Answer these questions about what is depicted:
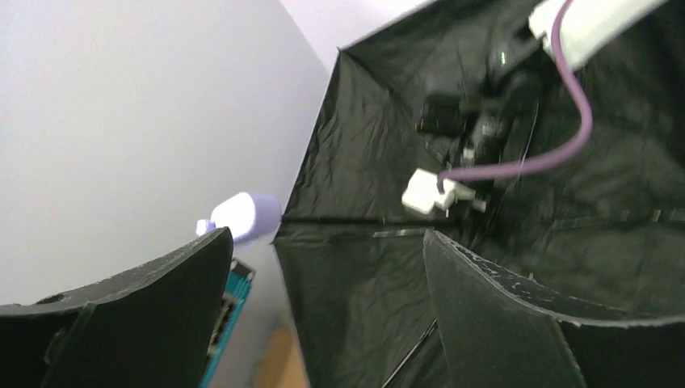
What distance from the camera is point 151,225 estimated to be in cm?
64.7

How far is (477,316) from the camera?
9.0 centimetres

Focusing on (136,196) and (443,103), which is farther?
(136,196)

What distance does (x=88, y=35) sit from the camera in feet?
1.89

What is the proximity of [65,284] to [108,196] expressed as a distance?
0.15 m

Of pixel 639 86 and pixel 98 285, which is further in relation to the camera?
pixel 639 86

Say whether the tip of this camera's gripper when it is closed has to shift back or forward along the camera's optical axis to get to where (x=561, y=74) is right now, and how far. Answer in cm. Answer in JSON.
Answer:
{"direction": "forward", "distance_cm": 20.3}

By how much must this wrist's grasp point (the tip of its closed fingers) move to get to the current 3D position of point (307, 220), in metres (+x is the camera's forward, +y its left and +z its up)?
(0.648, 0.072, -0.037)

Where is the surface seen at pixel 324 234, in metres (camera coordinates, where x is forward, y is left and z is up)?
(0.785, 0.039, -0.086)

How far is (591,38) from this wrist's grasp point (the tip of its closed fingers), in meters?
0.35

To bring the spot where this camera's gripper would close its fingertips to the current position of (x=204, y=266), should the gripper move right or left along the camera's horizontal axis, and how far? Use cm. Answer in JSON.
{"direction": "left", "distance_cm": 4.1}

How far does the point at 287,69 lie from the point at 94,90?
43.4 cm

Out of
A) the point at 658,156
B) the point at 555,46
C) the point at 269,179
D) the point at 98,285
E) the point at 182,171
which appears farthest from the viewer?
the point at 269,179

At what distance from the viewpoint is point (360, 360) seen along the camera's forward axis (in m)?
0.65

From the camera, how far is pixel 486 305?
0.08 m

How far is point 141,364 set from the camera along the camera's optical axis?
8.2cm

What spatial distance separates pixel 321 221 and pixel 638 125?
0.57 m

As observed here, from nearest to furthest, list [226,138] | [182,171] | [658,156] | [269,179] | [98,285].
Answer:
[98,285]
[658,156]
[182,171]
[226,138]
[269,179]

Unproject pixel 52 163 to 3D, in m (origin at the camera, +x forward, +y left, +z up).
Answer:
(0.545, 0.458, 0.051)

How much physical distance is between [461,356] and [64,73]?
703 mm

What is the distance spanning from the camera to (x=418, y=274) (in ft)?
2.16

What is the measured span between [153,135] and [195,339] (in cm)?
64.0

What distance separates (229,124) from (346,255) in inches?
15.11

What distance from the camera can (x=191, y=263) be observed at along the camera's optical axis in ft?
0.35

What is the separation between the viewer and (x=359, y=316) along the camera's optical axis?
693mm

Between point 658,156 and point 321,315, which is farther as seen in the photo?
point 321,315

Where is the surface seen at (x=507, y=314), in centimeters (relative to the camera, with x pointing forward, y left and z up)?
(7.3, -3.5, -2.5)
